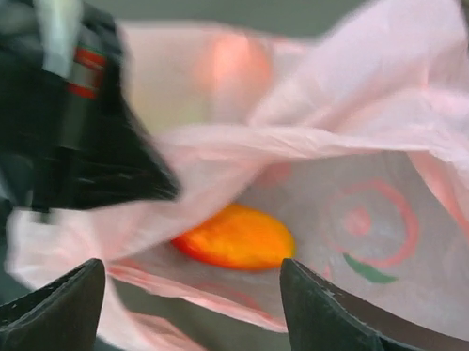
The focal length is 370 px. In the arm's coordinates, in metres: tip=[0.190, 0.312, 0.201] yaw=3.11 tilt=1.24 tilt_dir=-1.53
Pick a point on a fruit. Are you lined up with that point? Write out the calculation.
Fruit: pixel (242, 237)
Where the gripper would land if it went straight down: (233, 309)
Offset right in the image: about 0.009 m
Offset up in the image: about 0.053 m
Image right, in the arm's axes = (cos(yaw), sin(yaw)) = (cos(3.11), sin(3.11)) = (-1.000, 0.032)
Image up, in the arm's axes = (-sin(yaw), cos(yaw)) = (-0.032, -1.000)
Move = offset right * image right + offset up * image up = 0.009 * (-1.000, 0.032) + 0.053 * (-0.032, -1.000) = (-0.011, -0.053) m
Goal = tip + move = (0.190, 0.312) + (-0.011, -0.053) = (0.179, 0.259) m
Length of the move = sqrt((-0.011)^2 + (-0.053)^2) = 0.054 m
Lined up (within 0.02 m)? 0.054 >= 0.02, so no
